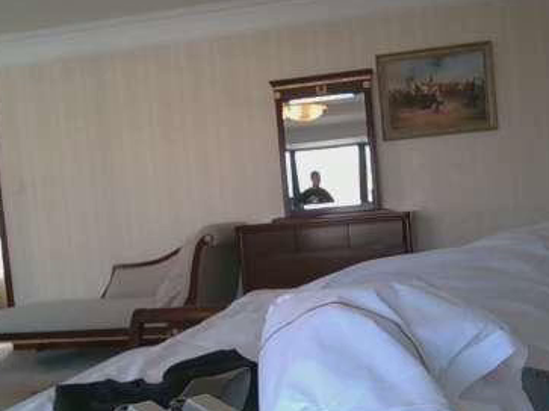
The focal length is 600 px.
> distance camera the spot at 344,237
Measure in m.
3.785 m.
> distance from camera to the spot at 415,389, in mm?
629 mm.
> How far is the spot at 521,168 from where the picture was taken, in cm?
390.1 cm.
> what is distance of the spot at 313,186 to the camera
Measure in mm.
4289 mm.
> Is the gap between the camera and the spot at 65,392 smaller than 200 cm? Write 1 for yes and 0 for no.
1
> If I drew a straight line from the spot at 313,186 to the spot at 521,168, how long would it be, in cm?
144.5 cm.
